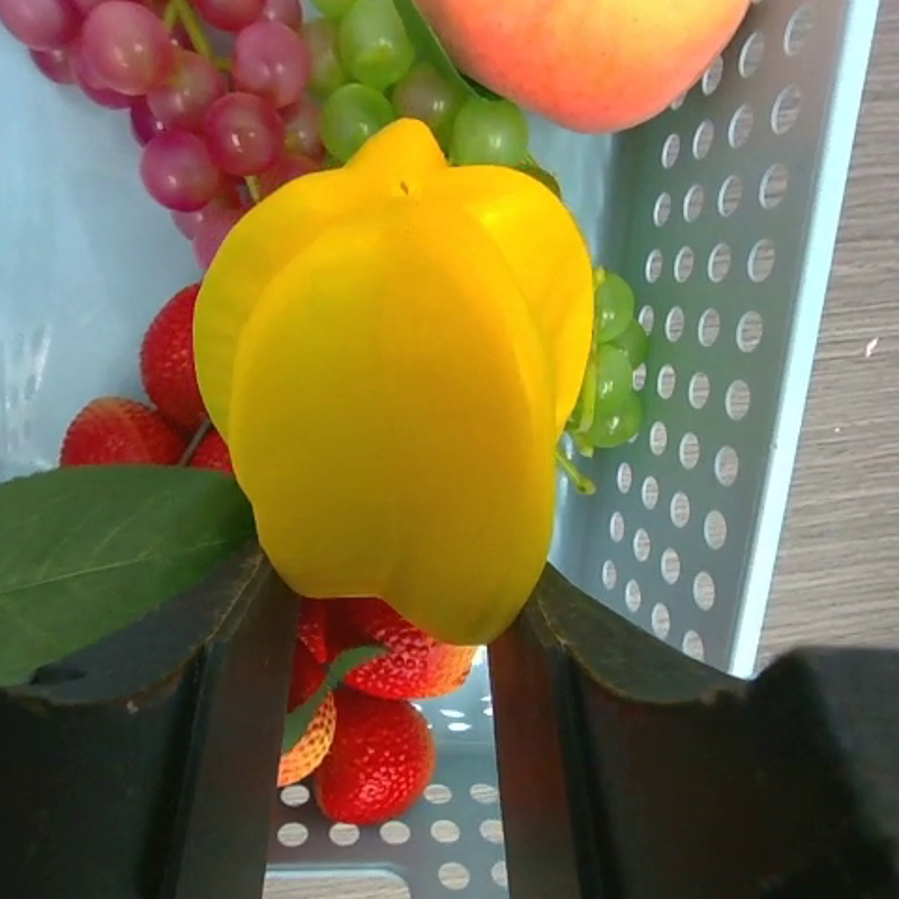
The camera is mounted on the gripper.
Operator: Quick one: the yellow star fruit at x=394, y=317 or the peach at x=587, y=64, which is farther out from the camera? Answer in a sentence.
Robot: Between the peach at x=587, y=64 and the yellow star fruit at x=394, y=317, the one lying at greater depth is the peach.
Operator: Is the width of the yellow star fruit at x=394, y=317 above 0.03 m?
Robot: Yes
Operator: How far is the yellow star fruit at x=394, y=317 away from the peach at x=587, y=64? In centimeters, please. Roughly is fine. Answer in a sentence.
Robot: The distance of the yellow star fruit at x=394, y=317 from the peach at x=587, y=64 is about 9 cm.
